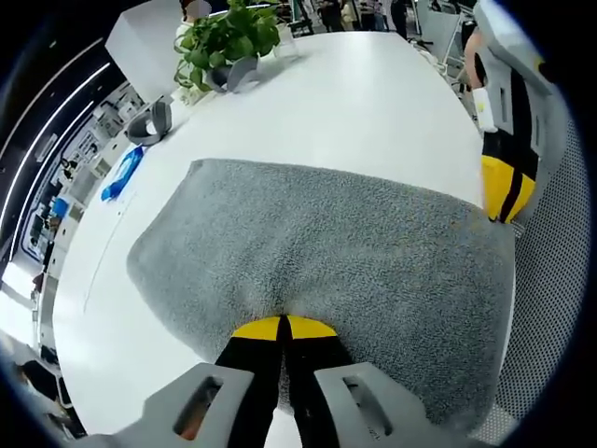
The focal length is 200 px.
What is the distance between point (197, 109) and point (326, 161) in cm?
48.9

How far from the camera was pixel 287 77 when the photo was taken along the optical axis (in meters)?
0.369

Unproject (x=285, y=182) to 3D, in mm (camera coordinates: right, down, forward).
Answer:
(-4, -37, 161)

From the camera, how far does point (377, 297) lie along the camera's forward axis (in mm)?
101

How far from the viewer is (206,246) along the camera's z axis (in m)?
0.153

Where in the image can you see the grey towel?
(317, 243)

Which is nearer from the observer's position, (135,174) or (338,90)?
(338,90)

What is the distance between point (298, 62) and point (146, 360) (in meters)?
0.732

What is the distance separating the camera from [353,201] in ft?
0.444

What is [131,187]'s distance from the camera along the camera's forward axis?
13.39 inches

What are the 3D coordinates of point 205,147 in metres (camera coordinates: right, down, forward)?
(-0.138, -0.129, 0.281)

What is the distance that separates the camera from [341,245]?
0.123m

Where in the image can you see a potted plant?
(229, 33)

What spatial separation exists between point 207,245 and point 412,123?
26.2 cm

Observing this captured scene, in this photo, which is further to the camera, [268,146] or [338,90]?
[338,90]

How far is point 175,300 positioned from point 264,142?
20.3cm

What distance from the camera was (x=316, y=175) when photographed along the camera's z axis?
0.512 feet

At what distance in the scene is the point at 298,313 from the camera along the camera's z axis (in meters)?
0.110

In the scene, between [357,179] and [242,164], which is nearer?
[357,179]

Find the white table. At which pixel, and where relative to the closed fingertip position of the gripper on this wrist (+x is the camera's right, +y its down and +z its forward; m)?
(374, 103), offset (0.121, -0.227, 0.097)
